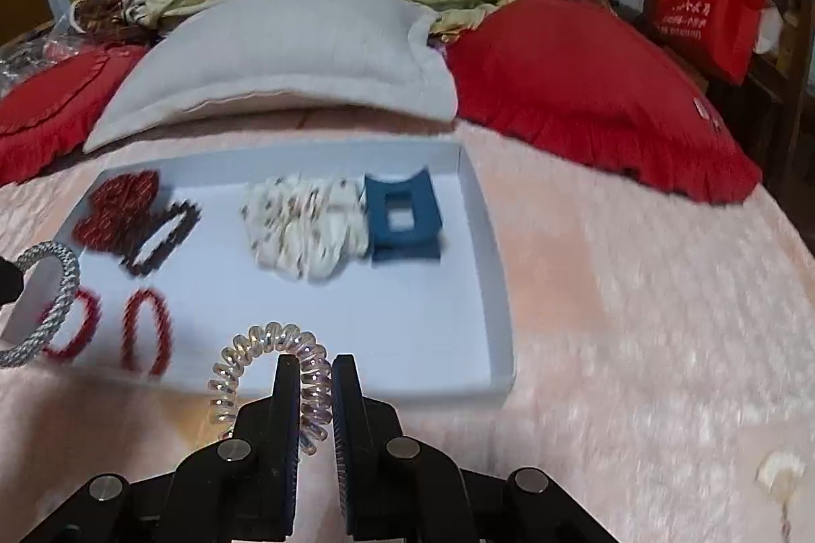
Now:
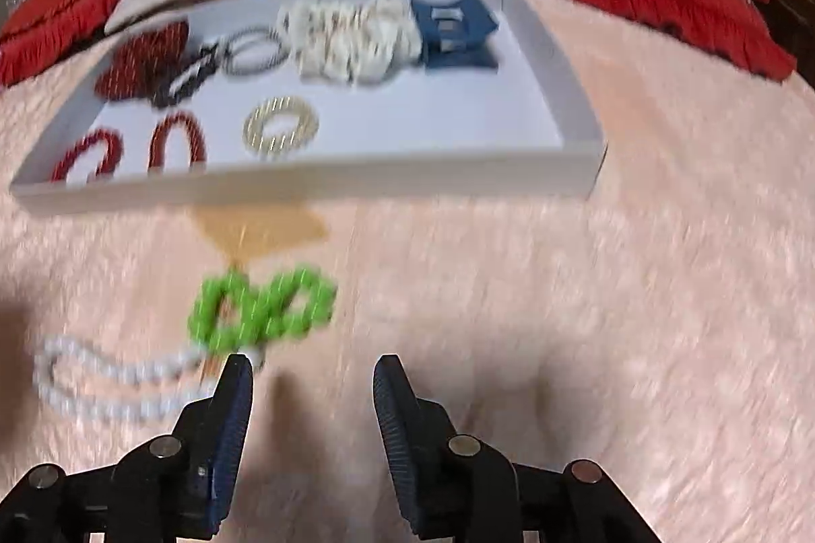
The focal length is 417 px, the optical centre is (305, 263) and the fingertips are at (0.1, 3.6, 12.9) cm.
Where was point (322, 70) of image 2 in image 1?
[275, 264]
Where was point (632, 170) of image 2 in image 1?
[550, 371]
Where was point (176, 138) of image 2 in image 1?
[146, 317]
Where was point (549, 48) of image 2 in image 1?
[490, 243]
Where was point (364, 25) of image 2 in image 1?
[315, 222]
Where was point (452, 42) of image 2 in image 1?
[398, 238]
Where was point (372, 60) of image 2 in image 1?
[320, 262]
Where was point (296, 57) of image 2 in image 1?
[252, 247]
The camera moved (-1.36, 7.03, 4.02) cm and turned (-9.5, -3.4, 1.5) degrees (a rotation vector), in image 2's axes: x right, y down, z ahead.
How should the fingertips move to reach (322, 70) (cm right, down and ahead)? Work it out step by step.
In image 1: (275, 264)
Lens distortion: too large to triangulate
Estimated depth ≈ 23.1 cm
Right of the camera ≈ 1.0 cm
Down from the camera ≈ -11.6 cm
From the fingertips = (right, down, depth) - fingertips = (1.0, -11.6, 23.1) - (0.1, 3.6, 12.9) = (0.9, -15.2, 10.2) cm
Would closing now pinch that exact spot? no
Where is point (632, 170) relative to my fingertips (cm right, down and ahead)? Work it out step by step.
In image 1: (550, 371)
Lens distortion: too large to triangulate
Estimated depth ≈ 15.9 cm
Right of the camera ≈ 16.5 cm
Down from the camera ≈ -4.7 cm
From the fingertips = (right, down, depth) - fingertips = (16.5, -4.7, 15.9) - (0.1, 3.6, 12.9) = (16.4, -8.3, 3.0) cm
Would closing now pinch that exact spot? no
